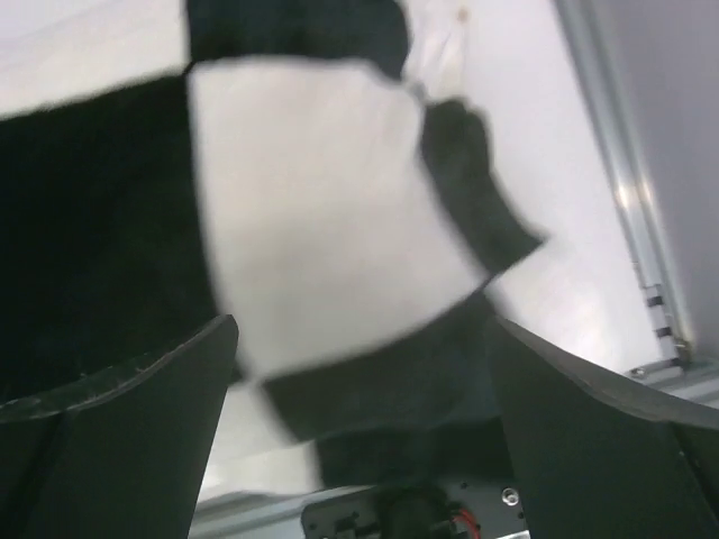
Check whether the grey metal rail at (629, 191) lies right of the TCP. Yes
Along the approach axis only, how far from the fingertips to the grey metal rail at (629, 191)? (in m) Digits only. 0.236
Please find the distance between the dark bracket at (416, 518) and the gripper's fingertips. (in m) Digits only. 0.226
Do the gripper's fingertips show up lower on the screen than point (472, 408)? No
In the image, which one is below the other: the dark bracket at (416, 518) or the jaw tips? The dark bracket at (416, 518)
